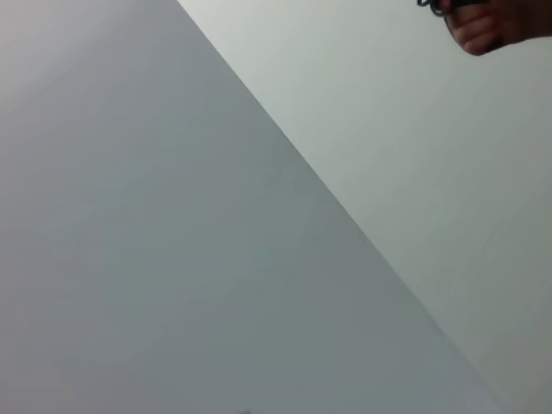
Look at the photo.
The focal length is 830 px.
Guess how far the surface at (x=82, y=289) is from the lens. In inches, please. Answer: 31.1 inches
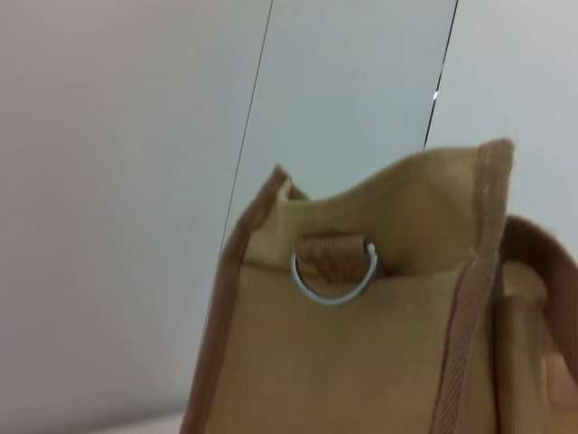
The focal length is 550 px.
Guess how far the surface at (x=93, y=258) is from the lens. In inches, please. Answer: 18.5 inches
